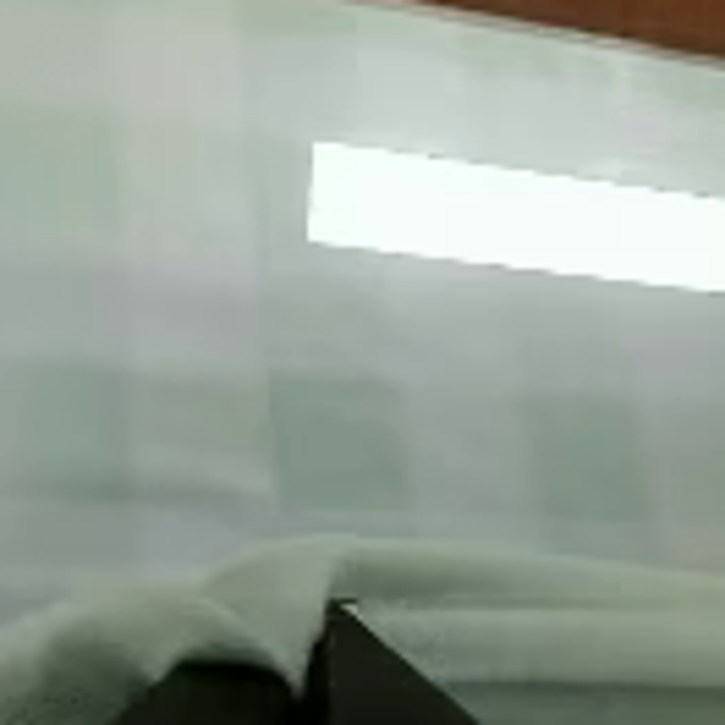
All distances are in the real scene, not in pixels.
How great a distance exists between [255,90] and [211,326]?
8.4cm

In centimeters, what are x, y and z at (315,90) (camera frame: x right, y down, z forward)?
(-1.4, -8.4, 41.3)

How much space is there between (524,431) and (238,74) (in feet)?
0.45

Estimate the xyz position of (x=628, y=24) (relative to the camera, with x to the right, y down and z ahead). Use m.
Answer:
(0.093, -0.118, 0.475)

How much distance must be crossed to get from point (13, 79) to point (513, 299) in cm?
16.0

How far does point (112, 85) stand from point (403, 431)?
0.13 metres

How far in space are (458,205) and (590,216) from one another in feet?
0.15

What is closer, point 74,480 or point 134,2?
point 74,480

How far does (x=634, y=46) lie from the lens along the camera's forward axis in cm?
47.2

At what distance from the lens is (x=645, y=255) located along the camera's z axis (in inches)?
16.98

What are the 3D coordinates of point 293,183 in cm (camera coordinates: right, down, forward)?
(-2.0, -5.3, 39.4)

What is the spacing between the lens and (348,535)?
34.9 cm

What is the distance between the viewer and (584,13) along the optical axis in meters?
0.47

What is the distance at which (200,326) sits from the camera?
1.186 ft

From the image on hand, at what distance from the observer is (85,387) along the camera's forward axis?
342 millimetres

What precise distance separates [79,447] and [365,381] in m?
0.08

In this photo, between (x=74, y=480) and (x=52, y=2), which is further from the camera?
(x=52, y=2)

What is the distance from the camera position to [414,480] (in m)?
0.36

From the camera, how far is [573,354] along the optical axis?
0.40 meters

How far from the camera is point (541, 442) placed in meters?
0.38
